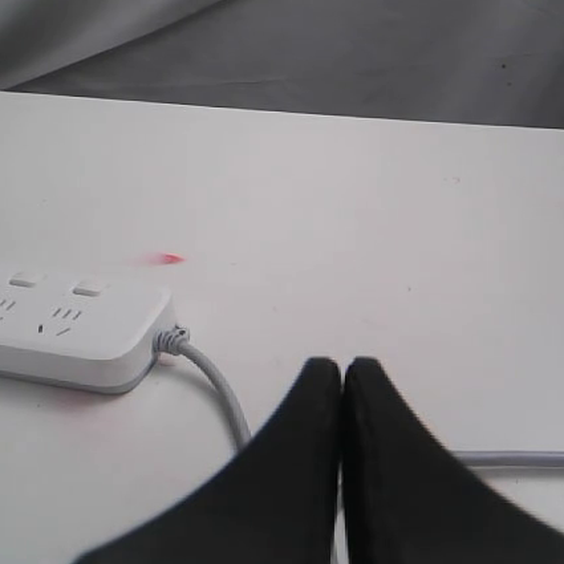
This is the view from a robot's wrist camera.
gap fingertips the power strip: 274 mm
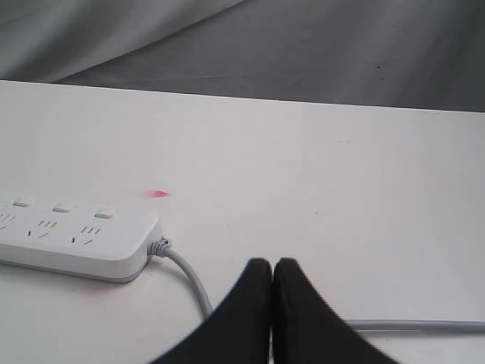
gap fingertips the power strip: 279 mm
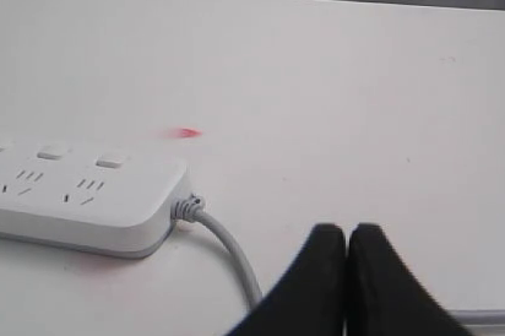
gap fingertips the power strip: 274 mm
